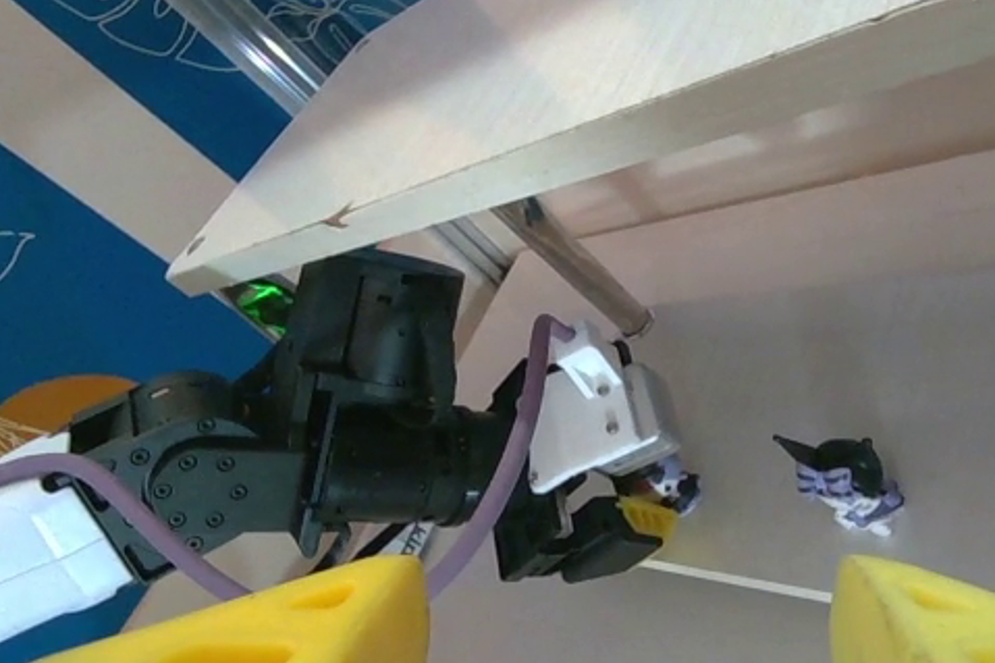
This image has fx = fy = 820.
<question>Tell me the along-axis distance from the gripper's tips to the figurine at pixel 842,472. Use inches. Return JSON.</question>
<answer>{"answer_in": 9.2}</answer>
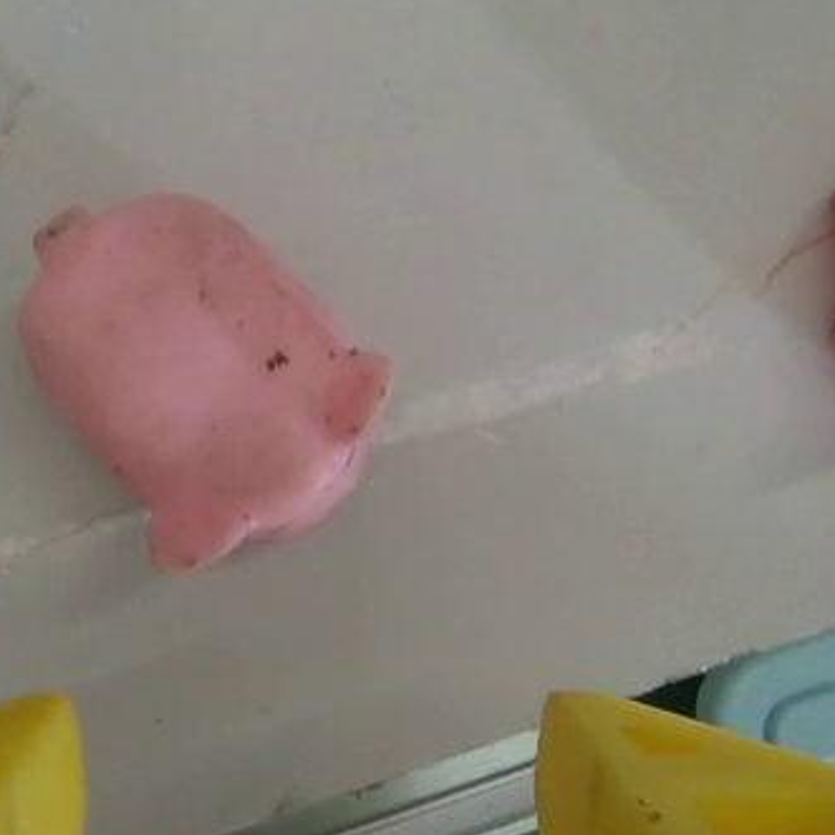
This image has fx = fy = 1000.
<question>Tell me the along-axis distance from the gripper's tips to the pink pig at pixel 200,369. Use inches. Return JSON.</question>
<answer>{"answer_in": 1.0}</answer>
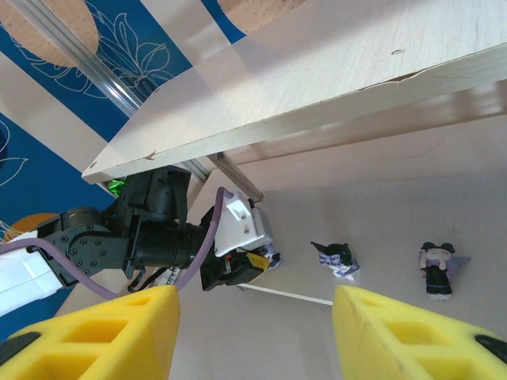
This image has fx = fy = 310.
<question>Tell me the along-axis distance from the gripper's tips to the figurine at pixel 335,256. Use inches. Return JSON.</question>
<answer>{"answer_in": 9.2}</answer>
